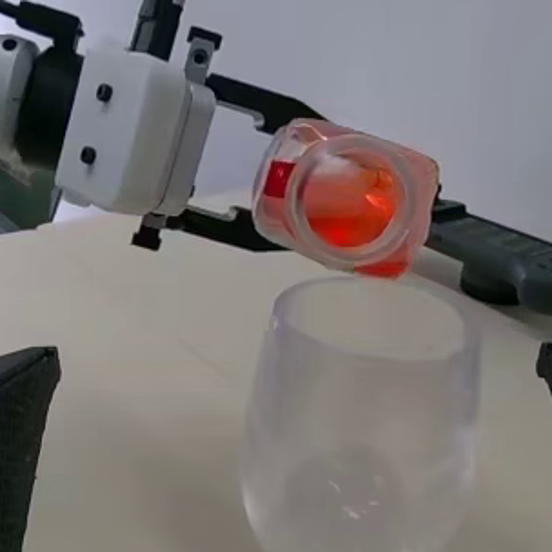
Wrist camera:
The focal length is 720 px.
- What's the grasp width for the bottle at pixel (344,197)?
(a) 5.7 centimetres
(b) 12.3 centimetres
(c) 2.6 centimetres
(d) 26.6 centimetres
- a
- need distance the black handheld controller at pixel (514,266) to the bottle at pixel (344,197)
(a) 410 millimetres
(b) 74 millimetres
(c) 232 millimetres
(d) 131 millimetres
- a
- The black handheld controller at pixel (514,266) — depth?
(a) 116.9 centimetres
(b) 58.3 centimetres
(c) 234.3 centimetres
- b
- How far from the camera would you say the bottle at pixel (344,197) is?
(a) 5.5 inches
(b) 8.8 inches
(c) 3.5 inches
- b
